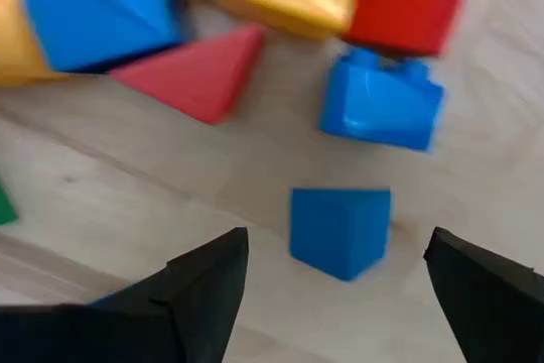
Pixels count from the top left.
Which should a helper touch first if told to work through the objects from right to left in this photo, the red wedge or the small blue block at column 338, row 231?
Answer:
the small blue block
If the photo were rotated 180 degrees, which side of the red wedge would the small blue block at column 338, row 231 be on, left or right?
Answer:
left
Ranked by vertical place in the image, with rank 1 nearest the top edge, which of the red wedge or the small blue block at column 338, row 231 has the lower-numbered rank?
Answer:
the red wedge
